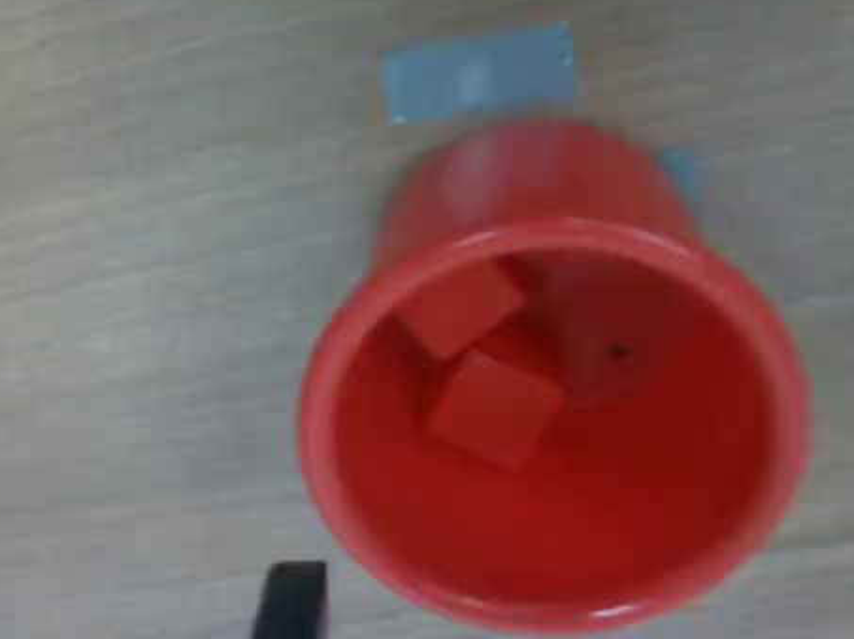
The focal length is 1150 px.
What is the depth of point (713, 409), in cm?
24.7
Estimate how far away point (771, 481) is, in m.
0.218
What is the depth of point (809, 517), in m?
0.313
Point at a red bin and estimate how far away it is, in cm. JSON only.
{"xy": [557, 421], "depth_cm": 28.9}
